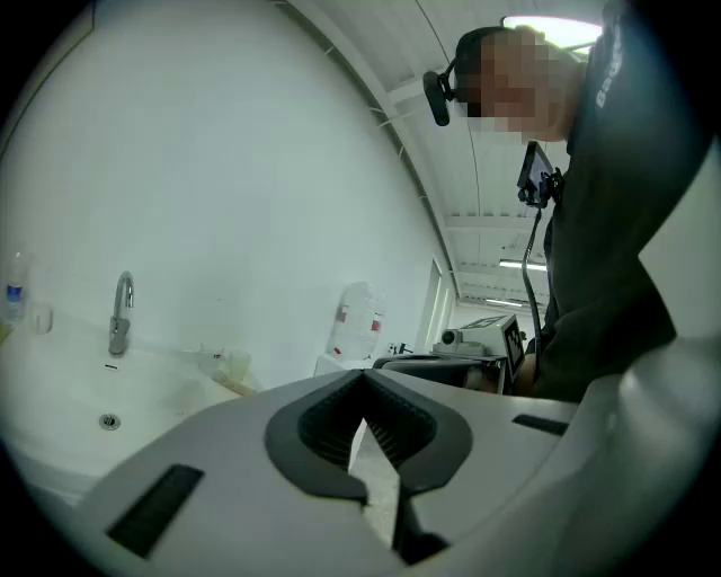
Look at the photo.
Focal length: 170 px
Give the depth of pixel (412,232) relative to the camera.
1.85 metres.

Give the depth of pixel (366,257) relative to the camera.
1.28 metres.

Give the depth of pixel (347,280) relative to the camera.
1.15 metres.

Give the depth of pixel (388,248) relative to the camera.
1.48 metres.

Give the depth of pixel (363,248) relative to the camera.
1.24 metres.

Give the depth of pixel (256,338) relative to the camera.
0.69 metres.

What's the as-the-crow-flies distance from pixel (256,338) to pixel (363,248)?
0.91 metres.

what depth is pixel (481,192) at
1.92 metres.

